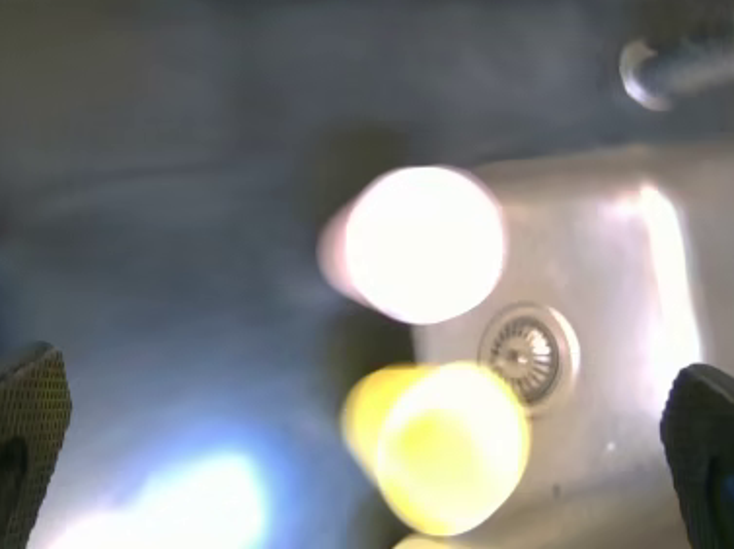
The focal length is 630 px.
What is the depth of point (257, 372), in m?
0.363
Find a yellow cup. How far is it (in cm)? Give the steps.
Position in the image: (435, 421)
Opposite edges: (376, 483), (509, 388)
Span in the image = sqrt((509 - 376)^2 + (483 - 388)^2) = 163 px
Real span ≈ 8.2 cm
Distance = focal length * real span / span in the image = 630 * 8.2 / 163 = 31.7 cm
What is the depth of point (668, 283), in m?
0.505
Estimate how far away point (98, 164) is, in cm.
34.2
